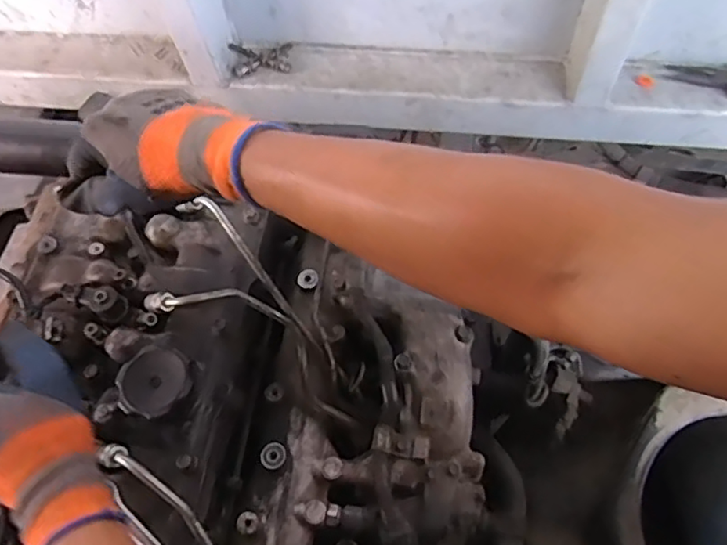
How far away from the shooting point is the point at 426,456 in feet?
1.81

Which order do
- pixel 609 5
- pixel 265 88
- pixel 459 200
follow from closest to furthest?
pixel 459 200 → pixel 609 5 → pixel 265 88

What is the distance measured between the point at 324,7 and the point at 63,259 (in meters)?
0.43

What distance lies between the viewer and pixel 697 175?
1215 mm

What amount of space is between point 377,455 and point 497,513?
23.5cm

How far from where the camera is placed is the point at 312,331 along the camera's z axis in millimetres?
597

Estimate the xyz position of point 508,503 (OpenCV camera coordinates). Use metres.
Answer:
(0.173, 0.275, 0.697)

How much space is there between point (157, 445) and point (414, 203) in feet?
1.22

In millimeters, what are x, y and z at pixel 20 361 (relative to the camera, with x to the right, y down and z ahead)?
(-233, 61, 406)

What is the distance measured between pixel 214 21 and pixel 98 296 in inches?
15.58

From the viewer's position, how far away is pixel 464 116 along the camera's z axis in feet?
2.56

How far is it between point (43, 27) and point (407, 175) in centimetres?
79.0

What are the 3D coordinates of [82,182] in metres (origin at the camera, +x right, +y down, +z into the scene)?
(-0.202, -0.065, 0.430)

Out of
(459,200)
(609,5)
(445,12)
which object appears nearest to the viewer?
(459,200)

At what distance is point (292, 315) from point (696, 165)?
992 mm

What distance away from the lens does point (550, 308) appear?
0.28 meters

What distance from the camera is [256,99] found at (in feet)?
2.65

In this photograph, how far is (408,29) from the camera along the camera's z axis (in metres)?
0.75

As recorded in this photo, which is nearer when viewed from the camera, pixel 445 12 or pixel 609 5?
pixel 609 5

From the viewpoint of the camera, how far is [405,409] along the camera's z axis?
58.3cm

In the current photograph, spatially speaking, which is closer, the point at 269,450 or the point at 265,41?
the point at 269,450

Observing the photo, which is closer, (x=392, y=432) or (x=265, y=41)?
(x=392, y=432)

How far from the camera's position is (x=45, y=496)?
1.185 ft
